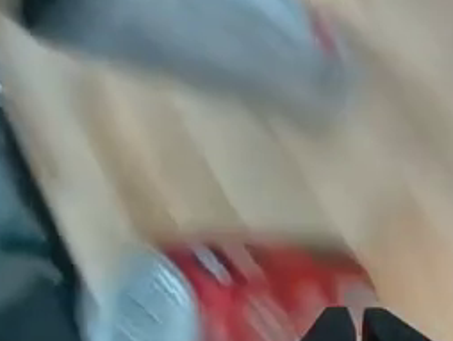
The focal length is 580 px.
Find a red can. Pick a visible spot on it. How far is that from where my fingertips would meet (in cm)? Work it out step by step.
Where the fingertips would meet: pixel (368, 335), depth ≈ 10.9 cm
Red can: pixel (205, 313), depth ≈ 19.1 cm
Forward = object depth - fingertip depth = 19.1 - 10.9 = 8.2 cm
Right of the fingertips ≈ -4.5 cm
Down from the fingertips ≈ 0.7 cm
Straight-line distance = √(forward² + right² + down²) = √(8.2² + (-4.5)² + 0.7²) = 9.4 cm
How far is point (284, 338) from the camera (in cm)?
21.9
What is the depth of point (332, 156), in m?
0.300
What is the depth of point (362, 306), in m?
0.273
